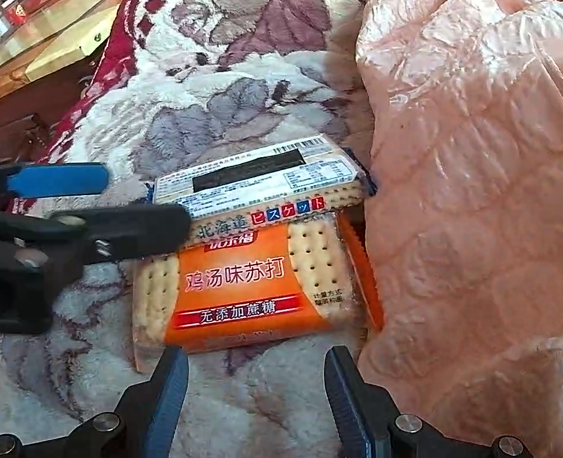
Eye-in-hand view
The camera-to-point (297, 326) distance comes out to 15.1 centimetres.
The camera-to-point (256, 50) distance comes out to 32.6 centimetres.
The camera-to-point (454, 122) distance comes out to 11.9 centimetres.
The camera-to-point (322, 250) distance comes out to 16.7 centimetres.
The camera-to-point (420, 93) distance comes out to 14.9 centimetres.
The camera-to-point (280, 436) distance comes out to 13.8 centimetres.
